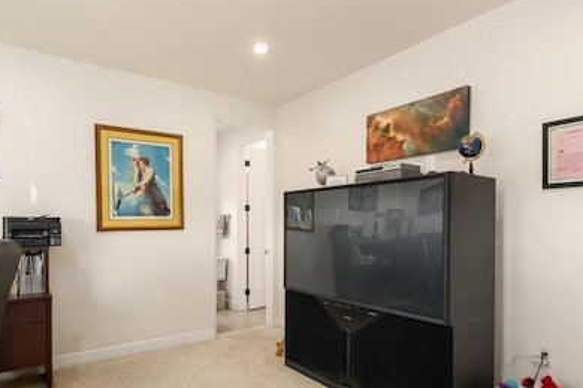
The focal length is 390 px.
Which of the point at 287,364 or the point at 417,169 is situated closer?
the point at 417,169

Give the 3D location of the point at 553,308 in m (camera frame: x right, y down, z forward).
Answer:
(1.50, 0.68, 2.36)

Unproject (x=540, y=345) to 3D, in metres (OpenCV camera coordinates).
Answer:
(1.47, 0.92, 2.39)

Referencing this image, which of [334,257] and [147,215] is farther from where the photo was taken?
[147,215]

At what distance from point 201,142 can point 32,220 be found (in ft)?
5.84

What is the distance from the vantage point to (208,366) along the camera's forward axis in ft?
10.2

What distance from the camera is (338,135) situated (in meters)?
3.85

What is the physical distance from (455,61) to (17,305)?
3.50 meters

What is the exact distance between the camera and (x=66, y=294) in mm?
3025

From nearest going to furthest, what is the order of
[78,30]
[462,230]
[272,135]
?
[462,230], [78,30], [272,135]

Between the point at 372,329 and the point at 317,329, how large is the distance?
0.54 m

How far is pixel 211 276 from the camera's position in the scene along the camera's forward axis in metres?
3.93

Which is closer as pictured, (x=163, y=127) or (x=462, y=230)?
(x=462, y=230)

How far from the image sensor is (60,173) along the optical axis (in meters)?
3.11

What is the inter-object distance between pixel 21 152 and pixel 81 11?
121 cm

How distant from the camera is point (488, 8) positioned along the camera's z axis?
9.22 ft

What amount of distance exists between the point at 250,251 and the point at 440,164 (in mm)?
3190

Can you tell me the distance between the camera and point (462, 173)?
2.29 meters

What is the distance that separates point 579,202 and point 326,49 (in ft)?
6.58

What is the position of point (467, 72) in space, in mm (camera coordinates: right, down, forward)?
(1173, -802, 2929)

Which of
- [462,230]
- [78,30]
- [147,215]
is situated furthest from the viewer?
[147,215]

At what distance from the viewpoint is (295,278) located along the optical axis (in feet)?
10.4

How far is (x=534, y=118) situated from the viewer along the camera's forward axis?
8.43 feet
